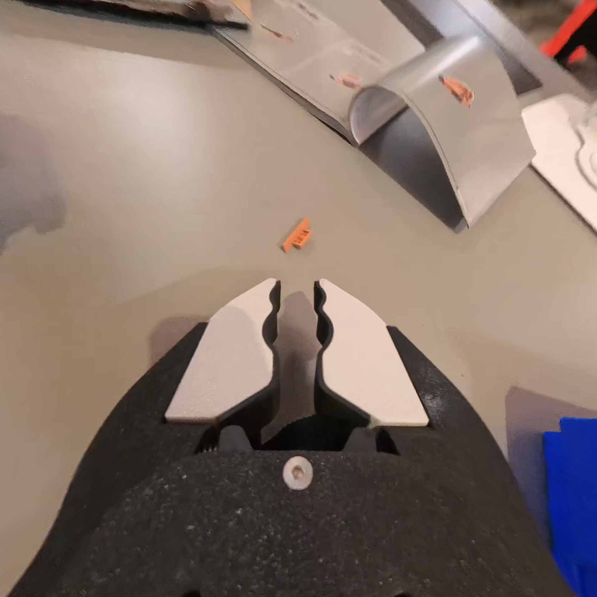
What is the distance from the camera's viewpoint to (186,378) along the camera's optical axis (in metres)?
0.073

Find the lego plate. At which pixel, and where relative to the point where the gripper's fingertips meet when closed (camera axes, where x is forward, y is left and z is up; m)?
(296,236), offset (0.042, 0.001, 0.038)

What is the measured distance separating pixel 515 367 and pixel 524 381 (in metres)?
0.011

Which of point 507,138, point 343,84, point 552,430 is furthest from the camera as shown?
point 343,84

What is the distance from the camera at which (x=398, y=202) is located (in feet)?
0.715

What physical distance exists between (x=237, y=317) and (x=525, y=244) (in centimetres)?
26.8

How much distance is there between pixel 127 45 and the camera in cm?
22.5

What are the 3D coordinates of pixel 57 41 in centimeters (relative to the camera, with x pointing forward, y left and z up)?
(21.3, 20.4, 21.8)

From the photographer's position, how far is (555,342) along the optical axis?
0.644 ft

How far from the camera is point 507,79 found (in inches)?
8.64

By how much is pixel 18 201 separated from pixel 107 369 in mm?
130

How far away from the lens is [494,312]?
19.7cm

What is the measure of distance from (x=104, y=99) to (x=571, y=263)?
42.5 cm

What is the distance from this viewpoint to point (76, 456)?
12.7cm

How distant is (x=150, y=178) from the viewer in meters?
0.186

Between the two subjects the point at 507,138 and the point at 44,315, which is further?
the point at 507,138

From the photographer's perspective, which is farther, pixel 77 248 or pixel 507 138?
pixel 507 138

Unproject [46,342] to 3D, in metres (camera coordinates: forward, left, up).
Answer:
(0.141, 0.142, -0.025)
